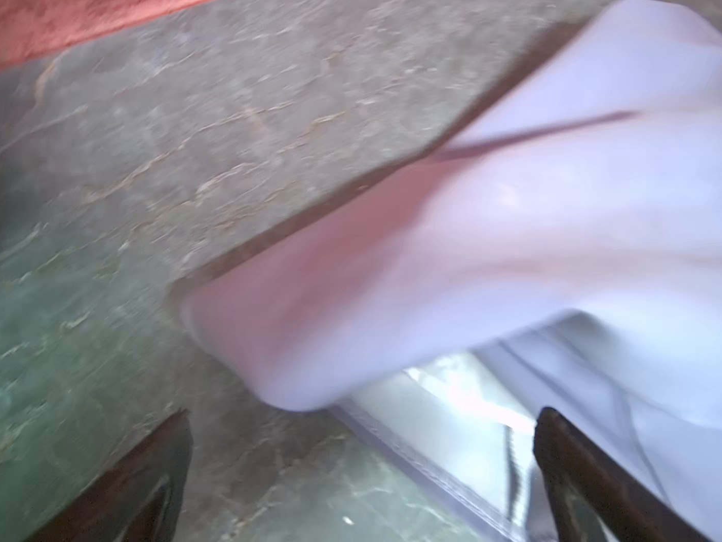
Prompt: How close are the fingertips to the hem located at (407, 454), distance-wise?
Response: 0.085 m

